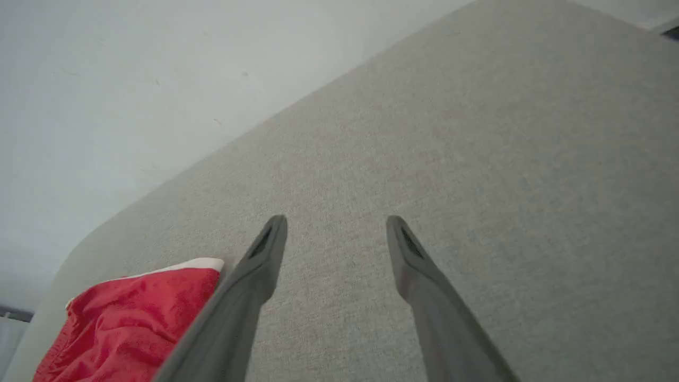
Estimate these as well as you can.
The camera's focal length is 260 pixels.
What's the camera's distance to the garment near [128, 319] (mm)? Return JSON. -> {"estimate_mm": 208}
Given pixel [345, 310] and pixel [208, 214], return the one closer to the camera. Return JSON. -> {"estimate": "pixel [345, 310]"}
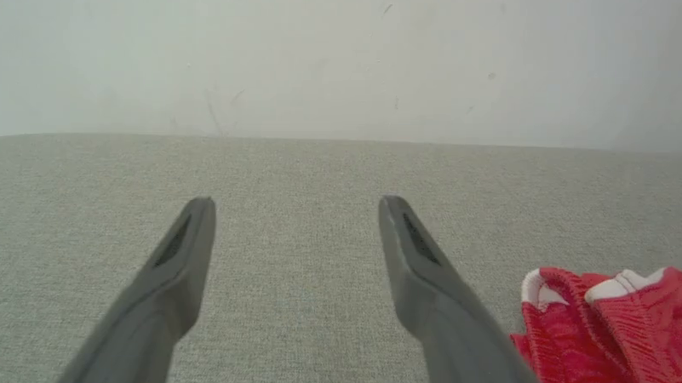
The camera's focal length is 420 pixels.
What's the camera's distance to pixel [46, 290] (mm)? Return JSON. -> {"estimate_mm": 243}
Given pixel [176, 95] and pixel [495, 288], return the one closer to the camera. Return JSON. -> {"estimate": "pixel [495, 288]"}
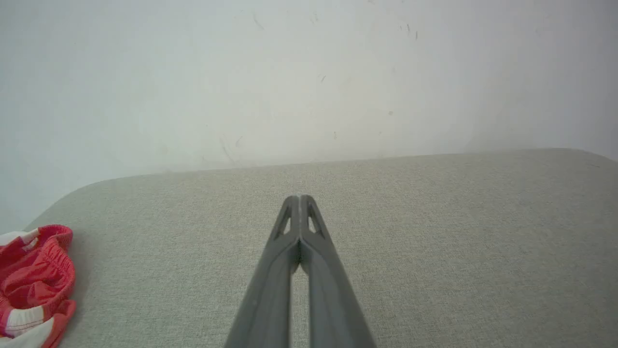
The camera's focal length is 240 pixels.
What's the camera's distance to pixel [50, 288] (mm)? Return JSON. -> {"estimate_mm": 227}
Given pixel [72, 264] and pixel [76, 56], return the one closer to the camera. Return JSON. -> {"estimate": "pixel [72, 264]"}
